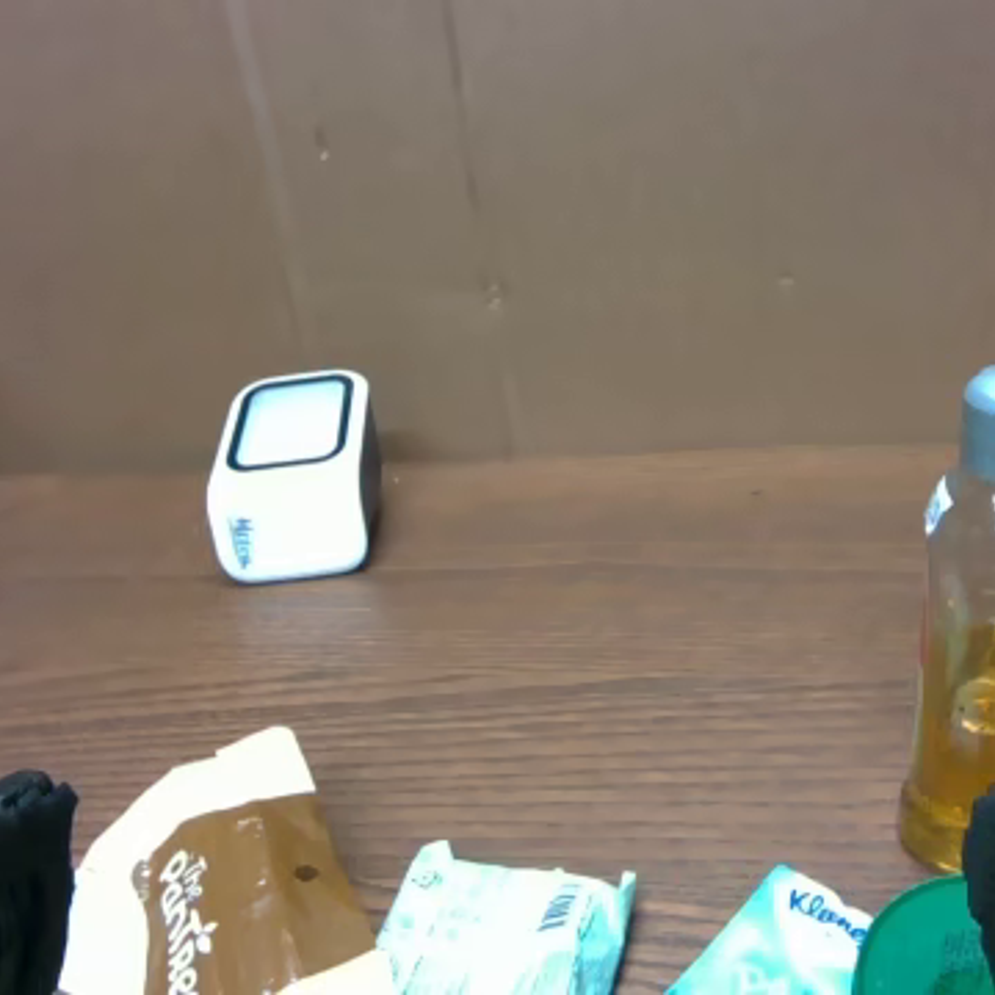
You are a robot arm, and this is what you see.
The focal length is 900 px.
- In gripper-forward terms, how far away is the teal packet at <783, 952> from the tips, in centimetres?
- 10.0 centimetres.
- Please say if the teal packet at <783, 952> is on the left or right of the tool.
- Right.
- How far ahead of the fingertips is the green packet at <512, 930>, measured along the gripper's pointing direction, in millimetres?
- 120 millimetres.
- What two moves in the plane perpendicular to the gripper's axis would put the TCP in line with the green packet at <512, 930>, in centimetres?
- 0.9 centimetres left / 16.2 centimetres down.
